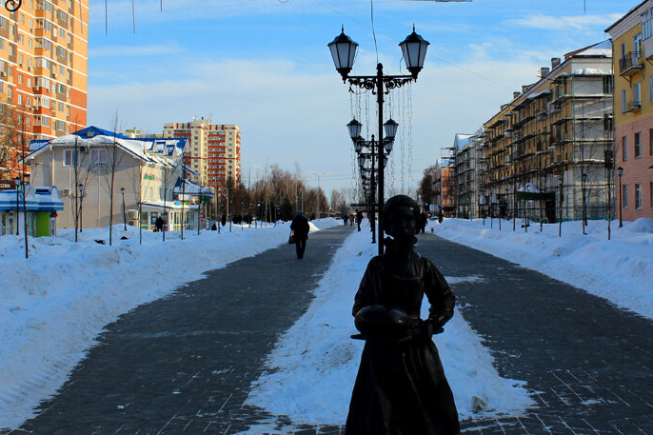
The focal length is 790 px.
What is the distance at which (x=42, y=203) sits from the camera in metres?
35.0

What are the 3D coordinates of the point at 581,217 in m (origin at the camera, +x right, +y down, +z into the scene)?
(21.42, 0.03, 64.91)

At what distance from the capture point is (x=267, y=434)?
6.26 meters

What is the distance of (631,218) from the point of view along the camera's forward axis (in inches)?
1723

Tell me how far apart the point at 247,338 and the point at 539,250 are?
19.1 metres

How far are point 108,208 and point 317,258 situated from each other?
1553 inches

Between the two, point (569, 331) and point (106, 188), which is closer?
point (569, 331)

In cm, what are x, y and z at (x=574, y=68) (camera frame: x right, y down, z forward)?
(2225, -1338, 6842)

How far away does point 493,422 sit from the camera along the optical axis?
6374mm

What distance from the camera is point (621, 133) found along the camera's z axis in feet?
151

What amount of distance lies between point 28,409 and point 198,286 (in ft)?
37.5

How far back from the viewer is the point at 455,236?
55.1m

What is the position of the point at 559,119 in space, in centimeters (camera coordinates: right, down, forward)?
(2162, -908, 7126)

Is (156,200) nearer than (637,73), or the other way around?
(637,73)

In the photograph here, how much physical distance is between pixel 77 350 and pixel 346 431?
262 inches

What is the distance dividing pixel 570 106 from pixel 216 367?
214ft

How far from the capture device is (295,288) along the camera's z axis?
17.6 meters

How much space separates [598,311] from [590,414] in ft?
22.3

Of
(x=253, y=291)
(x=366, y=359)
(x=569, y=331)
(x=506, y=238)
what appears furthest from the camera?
(x=506, y=238)

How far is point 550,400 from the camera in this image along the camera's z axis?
704cm

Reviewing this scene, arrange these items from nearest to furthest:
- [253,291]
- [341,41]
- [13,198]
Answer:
[341,41], [253,291], [13,198]

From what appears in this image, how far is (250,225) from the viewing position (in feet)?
228

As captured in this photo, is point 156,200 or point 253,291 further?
point 156,200
